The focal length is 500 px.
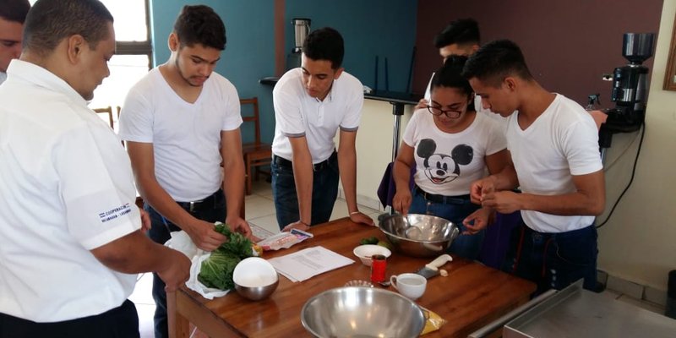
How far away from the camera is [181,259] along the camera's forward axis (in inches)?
52.1

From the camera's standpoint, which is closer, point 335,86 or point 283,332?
point 283,332

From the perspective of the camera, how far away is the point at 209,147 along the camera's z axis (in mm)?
1922

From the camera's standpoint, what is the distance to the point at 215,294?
1414 mm

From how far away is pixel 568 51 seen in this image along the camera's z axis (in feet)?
18.7

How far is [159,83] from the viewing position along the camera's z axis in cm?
178

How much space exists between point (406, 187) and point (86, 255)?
4.30 ft

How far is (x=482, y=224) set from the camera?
70.4 inches

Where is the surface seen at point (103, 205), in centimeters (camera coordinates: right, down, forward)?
(-48, 8, 103)

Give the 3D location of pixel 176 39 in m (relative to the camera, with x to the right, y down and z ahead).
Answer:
(-0.57, -0.45, 1.75)

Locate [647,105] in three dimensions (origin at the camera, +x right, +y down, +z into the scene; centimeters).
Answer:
(174, -36, 282)

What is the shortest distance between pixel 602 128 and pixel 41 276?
279cm

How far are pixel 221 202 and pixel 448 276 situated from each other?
3.19 feet

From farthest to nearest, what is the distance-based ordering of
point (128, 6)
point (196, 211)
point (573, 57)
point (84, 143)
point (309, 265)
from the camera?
point (573, 57), point (128, 6), point (196, 211), point (309, 265), point (84, 143)

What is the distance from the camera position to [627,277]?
3000 mm

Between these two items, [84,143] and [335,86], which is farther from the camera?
[335,86]

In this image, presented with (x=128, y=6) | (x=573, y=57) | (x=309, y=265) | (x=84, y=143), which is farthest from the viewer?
(x=573, y=57)

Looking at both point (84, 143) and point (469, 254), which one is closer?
point (84, 143)

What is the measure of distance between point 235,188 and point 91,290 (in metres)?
0.94

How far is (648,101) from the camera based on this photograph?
281 centimetres

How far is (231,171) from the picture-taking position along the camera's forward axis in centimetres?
204

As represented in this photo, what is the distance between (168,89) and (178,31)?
8.2 inches

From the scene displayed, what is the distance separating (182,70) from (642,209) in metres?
2.61
